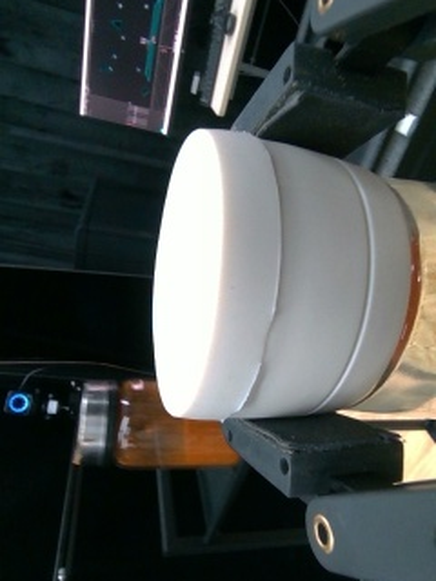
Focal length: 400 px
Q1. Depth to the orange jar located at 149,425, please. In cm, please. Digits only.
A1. 23.5

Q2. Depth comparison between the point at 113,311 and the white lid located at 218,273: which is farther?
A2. point at 113,311

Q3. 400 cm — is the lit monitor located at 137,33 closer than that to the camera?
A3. Yes.

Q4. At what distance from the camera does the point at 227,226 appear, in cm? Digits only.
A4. 6.3

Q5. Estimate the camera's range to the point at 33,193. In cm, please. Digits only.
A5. 226.4

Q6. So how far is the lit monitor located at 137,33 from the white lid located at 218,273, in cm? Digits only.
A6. 201.6

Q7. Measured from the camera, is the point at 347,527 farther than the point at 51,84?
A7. No.

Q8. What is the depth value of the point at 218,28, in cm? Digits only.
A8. 164.0

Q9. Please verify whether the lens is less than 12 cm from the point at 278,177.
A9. Yes.

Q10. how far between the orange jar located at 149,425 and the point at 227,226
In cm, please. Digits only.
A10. 20.0

